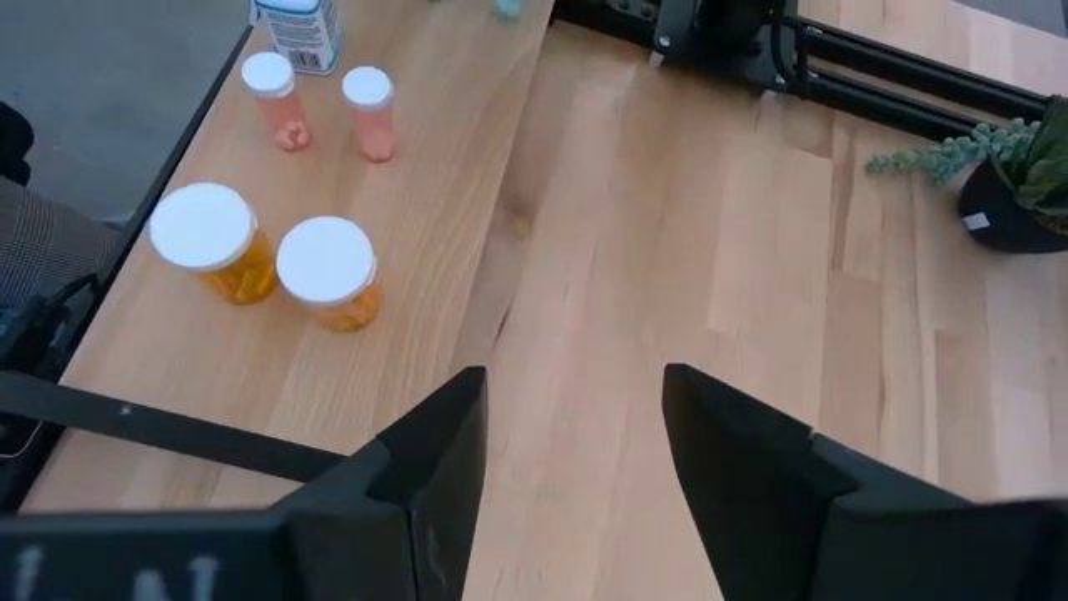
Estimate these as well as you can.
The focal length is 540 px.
Tap the white bottle @ (317, 32) on its side farthest from the black bar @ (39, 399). Does it scoot left or right as the camera sees it? Left.
Scanning the image like a line of English text, which would you come to first, the white bottle @ (317, 32) or the black bar? The black bar.
If the robot shifts sideways to the camera's right, does it go away from or toward the white cap @ (202, 222)? Away from.
With the gripper at the image centre, which of its sides is less likely to bump the white cap @ (202, 222), left or right? Right.
Suppose a cable pulls the black bar and the orange-bodied bottle @ (269, 75) toward the lens at the same speed. Does the orange-bodied bottle @ (269, 75) arrive first? No.
If y coordinates were measured upward from the bottom edge of the photo, which of the black bar or the white bottle @ (317, 32) would have the smaller y? The black bar.
